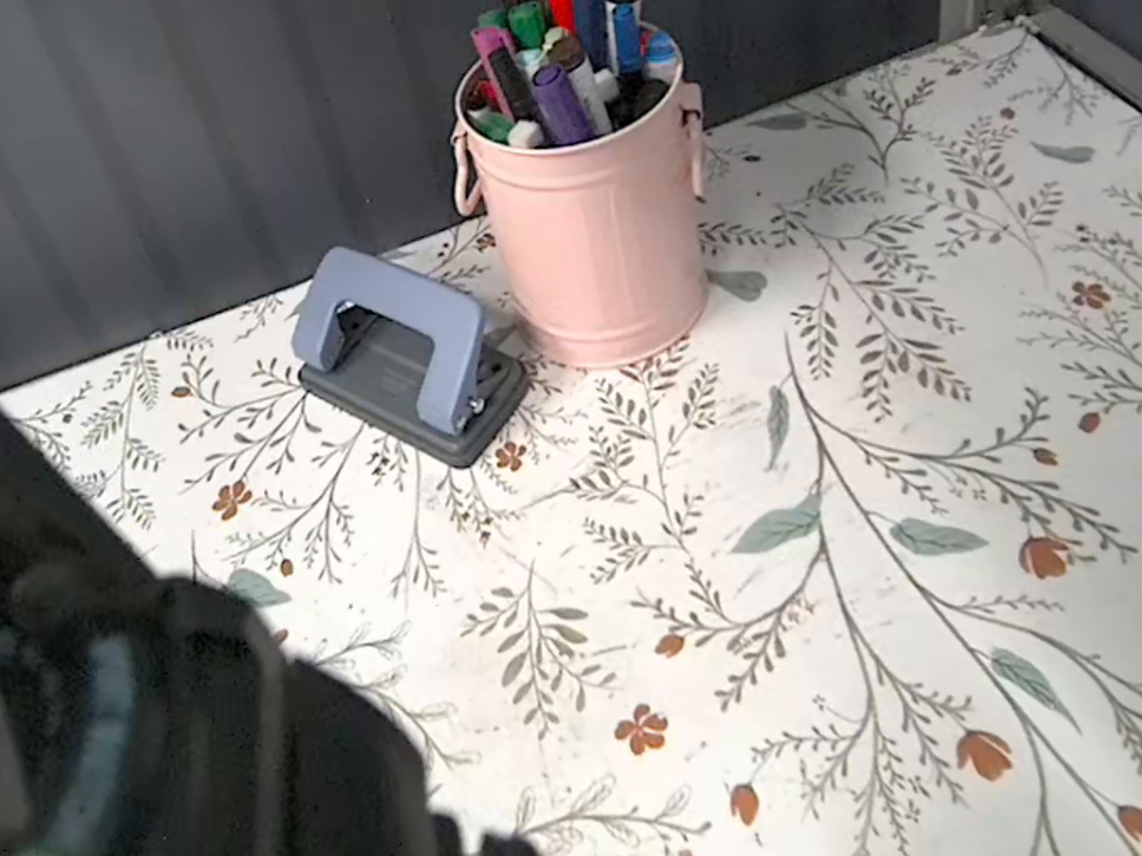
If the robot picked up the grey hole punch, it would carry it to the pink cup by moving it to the right in the frame.
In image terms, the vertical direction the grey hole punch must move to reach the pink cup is up.
